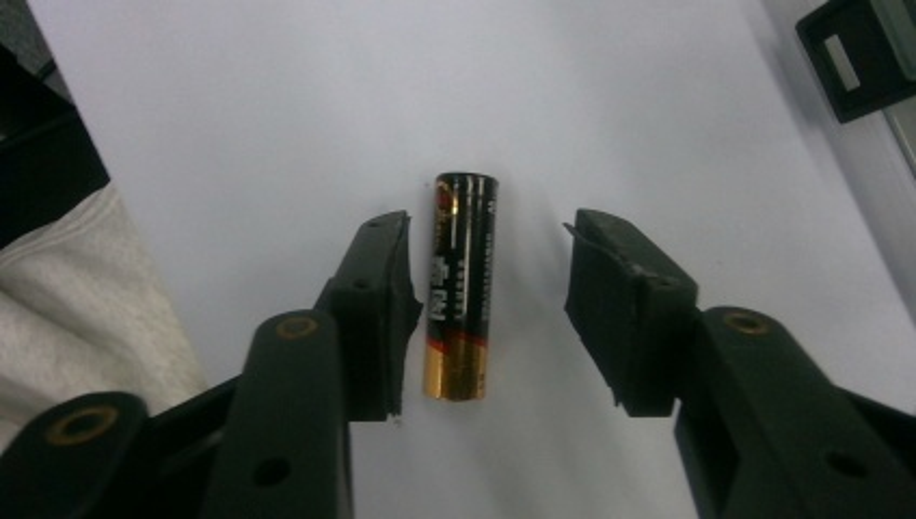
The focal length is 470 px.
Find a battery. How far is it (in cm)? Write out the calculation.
Position in the image: (465, 189)
Edge pixels: (453, 398), (467, 174)
Apparent span = √((467 − 453)² + (398 − 174)²) = 224 px
Real span ≈ 4.9 cm
Depth = focal length × real span ÷ apparent span = 470 × 4.9 ÷ 224 = 10.3 cm
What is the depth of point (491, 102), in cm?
11.4
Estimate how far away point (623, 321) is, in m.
0.07
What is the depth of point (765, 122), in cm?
11.4
